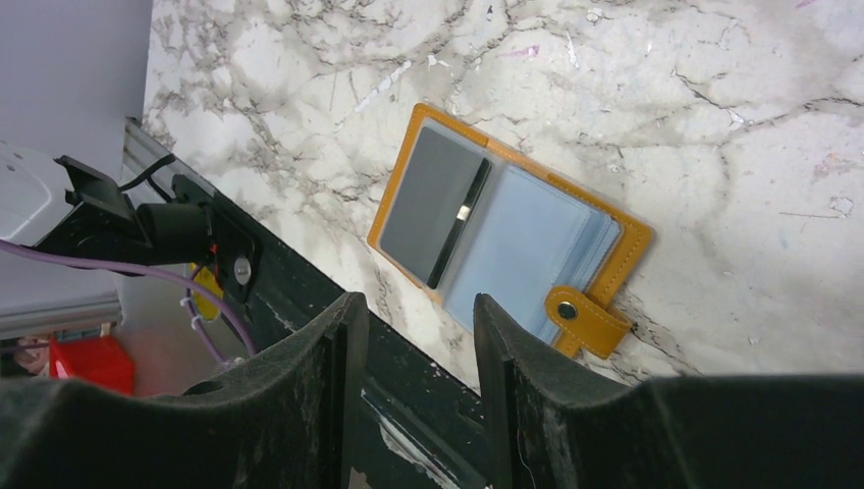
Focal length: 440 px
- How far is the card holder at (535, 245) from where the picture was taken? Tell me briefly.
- Approximately 219 mm.
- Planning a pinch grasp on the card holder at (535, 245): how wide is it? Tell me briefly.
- About 97 mm.
